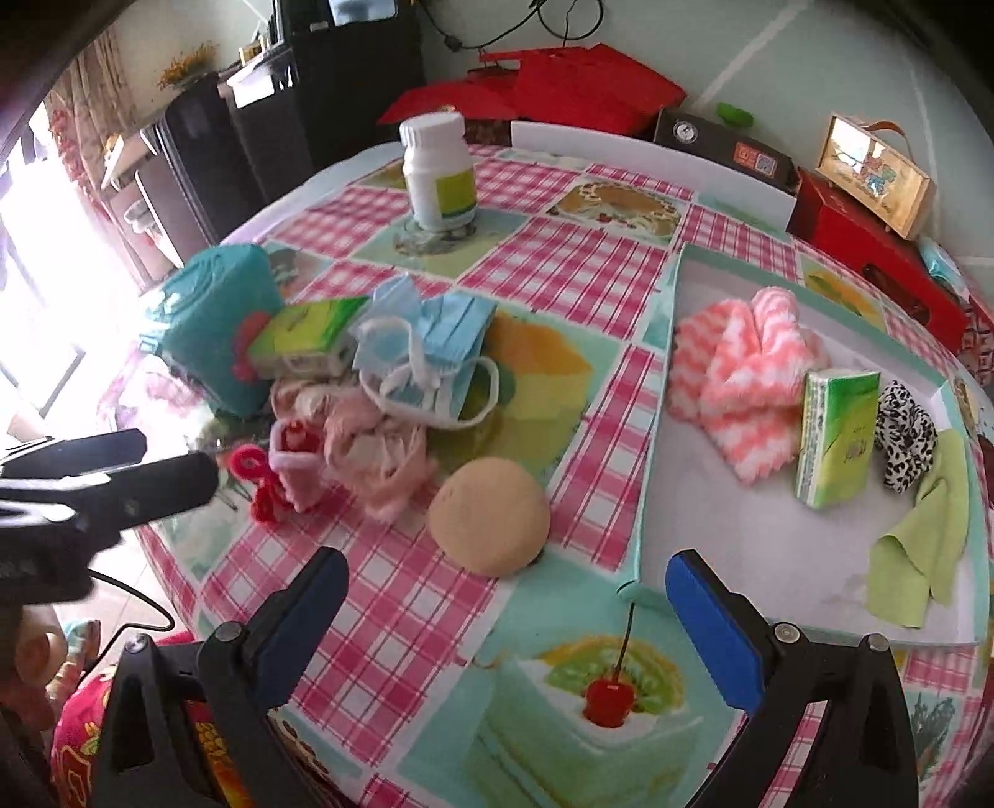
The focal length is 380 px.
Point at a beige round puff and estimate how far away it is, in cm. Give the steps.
Location: (491, 523)
Edges: (450, 476), (533, 559)
Size in pixels = √((533 − 450)² + (559 − 476)²) = 117 px
Physical size ≈ 4.8 cm
Depth = focal length × physical size ÷ size in pixels = 380 × 4.8 ÷ 117 = 15.6 cm
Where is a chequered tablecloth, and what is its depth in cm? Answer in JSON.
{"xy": [558, 268], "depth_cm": 25.2}
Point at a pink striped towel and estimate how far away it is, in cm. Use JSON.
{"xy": [738, 373], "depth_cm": 14.9}
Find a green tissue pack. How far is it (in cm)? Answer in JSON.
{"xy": [305, 336], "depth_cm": 16.7}
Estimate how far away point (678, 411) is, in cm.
17.6
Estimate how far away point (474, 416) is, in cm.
18.7
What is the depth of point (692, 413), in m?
0.17
